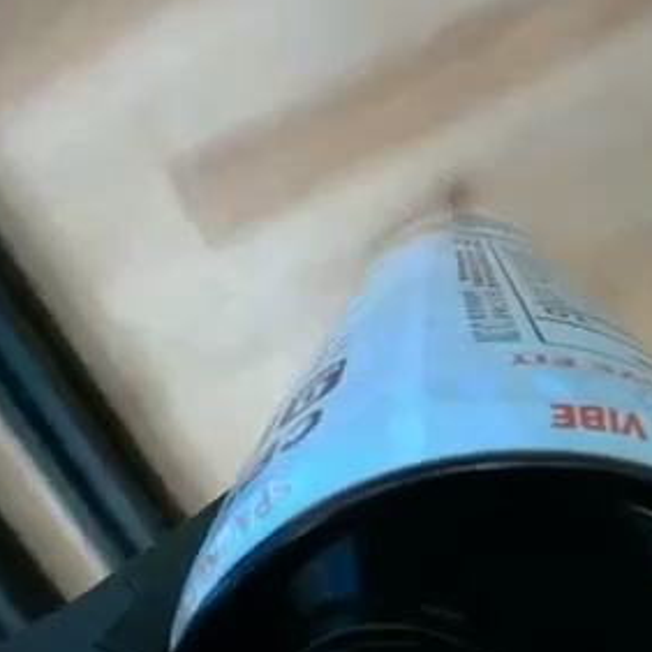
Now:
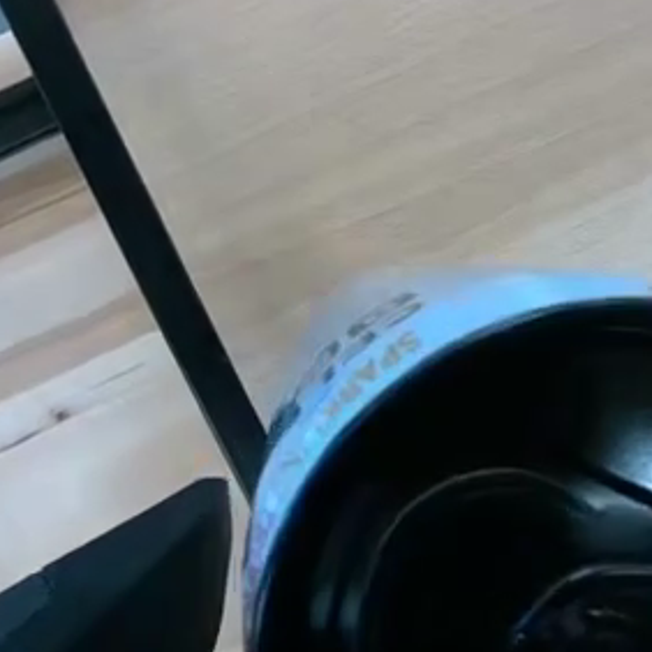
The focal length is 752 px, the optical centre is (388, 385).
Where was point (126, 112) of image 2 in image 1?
out of view
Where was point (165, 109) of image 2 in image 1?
out of view
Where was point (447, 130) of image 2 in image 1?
out of view
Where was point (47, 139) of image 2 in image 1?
out of view
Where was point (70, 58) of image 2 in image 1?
out of view
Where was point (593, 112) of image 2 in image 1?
out of view
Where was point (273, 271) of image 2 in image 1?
out of view
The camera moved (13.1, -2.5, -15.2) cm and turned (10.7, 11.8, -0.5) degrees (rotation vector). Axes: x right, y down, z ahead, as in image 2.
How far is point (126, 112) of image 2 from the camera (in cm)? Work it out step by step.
Same point in image 1: out of view, so can't triangulate
Depth ~ 18.9 cm
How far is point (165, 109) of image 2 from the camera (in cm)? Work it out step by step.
Same point in image 1: out of view, so can't triangulate
Depth ~ 19.0 cm
